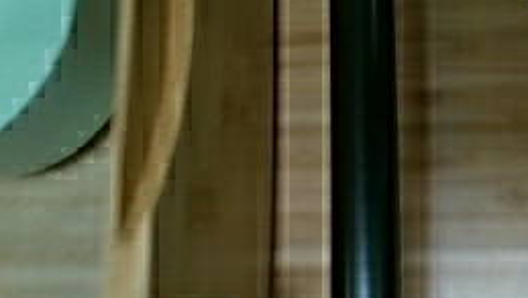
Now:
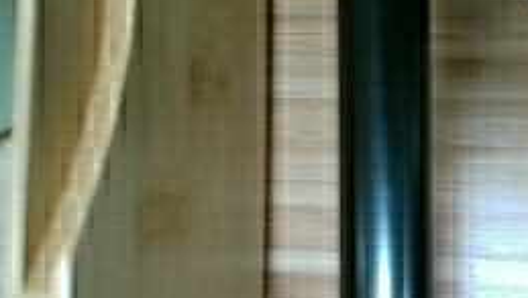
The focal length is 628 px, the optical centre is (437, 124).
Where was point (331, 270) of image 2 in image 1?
[322, 264]
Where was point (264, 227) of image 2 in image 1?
[269, 228]
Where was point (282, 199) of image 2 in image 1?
[284, 208]
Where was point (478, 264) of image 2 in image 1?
[440, 252]
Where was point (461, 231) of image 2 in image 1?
[427, 227]
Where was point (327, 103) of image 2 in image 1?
[320, 128]
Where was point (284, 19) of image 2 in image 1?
[285, 65]
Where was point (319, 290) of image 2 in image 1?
[313, 281]
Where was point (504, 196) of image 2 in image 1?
[459, 198]
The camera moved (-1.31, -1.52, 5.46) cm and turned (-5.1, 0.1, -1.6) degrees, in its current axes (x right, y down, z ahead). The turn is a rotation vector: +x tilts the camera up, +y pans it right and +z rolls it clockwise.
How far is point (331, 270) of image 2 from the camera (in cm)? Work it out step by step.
Same point in image 1: (322, 264)
Lens distortion: small
Corrected for the turn = (322, 264) rotated by (5.1, -0.1, 1.6) degrees = (320, 203)
Shift in y = 203 - 270 = -67 px
Pixels from centre = 203 - 124 = 79 px
Depth = (focal length * move down - pixels from centre * move ahead) / shift = (628 * (-1.52) - 79 * 5.46) / (-67) = (-954.56 - 431.34) / (-67) = -1385.9 / (-67) = 20.7 cm
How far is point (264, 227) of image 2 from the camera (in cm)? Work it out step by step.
Same point in image 1: (269, 228)
Lens distortion: small
Corrected for the turn = (269, 228) rotated by (5.1, -0.1, 1.6) degrees = (268, 167)
Shift in y = 167 - 227 = -60 px
Pixels from centre = 167 - 124 = 43 px
Depth = (focal length * move down - pixels from centre * move ahead) / shift = (628 * (-1.52) - 43 * 5.46) / (-60) = (-954.56 - 234.78) / (-60) = -1189.34 / (-60) = 19.8 cm
